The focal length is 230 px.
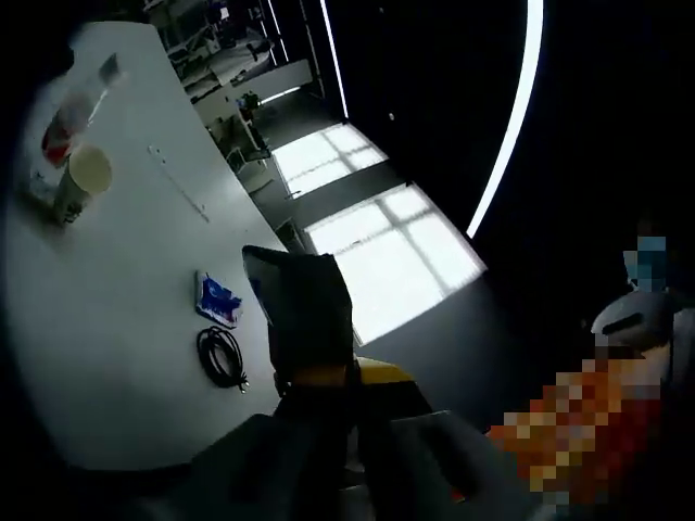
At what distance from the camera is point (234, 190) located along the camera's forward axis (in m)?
0.947

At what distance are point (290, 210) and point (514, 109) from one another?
3.125 m

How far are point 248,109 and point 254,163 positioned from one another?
934 millimetres

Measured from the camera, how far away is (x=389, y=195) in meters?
3.305

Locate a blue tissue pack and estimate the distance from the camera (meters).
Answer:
(217, 299), 0.413 meters

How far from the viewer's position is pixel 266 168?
11.436ft

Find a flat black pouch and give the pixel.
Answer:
(304, 315)

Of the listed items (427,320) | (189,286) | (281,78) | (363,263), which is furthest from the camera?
(281,78)

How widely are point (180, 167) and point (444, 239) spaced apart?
2931 millimetres

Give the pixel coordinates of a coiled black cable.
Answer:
[223,358]

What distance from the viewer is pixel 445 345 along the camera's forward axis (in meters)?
2.182

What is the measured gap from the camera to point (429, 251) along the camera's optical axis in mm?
2809

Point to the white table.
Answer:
(119,282)

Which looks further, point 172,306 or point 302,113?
point 302,113

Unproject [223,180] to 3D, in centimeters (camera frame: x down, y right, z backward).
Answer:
(-33.8, -56.5, -83.2)

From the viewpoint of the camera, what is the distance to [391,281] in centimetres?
268.6

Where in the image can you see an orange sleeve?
(565, 434)

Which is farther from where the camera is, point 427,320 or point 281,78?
point 281,78

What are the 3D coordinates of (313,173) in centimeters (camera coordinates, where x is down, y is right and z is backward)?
(-150.0, -70.9, -376.8)

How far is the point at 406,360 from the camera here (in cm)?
216.3

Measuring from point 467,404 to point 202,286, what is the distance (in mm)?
2559

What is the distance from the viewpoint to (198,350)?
29.4 centimetres

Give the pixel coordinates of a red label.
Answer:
(57, 145)
